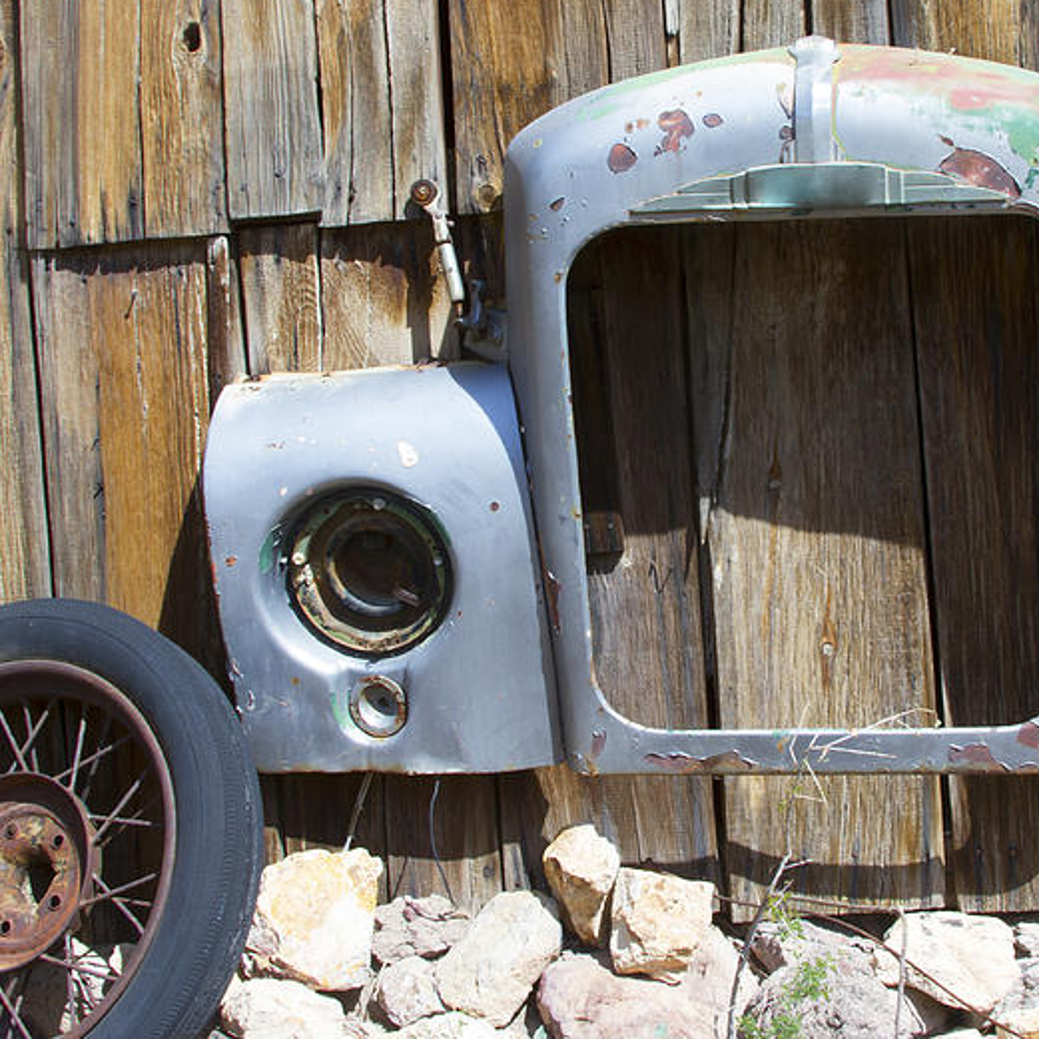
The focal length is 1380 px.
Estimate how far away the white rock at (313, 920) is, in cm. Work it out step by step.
Endpoints: (318, 849), (318, 992)
Real size ≈ 23.0 cm
Size in the image = 992 − 849 = 143 px
Distance = focal length × real size ÷ size in the image = 1380 × 23.0 ÷ 143 = 222.0 cm
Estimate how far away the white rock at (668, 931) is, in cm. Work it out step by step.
Endpoints: (662, 872), (662, 980)
Real size ≈ 17.2 cm
Size in the image = 980 − 872 = 108 px
Distance = focal length × real size ÷ size in the image = 1380 × 17.2 ÷ 108 = 219.8 cm
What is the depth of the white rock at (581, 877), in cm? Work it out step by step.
Endpoints: (586, 823), (586, 945)
Real size ≈ 19.8 cm
Size in the image = 945 − 823 = 122 px
Distance = focal length × real size ÷ size in the image = 1380 × 19.8 ÷ 122 = 224.0 cm
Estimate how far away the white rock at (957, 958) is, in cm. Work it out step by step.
Endpoints: (880, 944), (1021, 984)
Real size ≈ 23.4 cm
Size in the image = √((1021 − 880)² + (984 − 944)²) = 147 px
Distance = focal length × real size ÷ size in the image = 1380 × 23.4 ÷ 147 = 219.7 cm
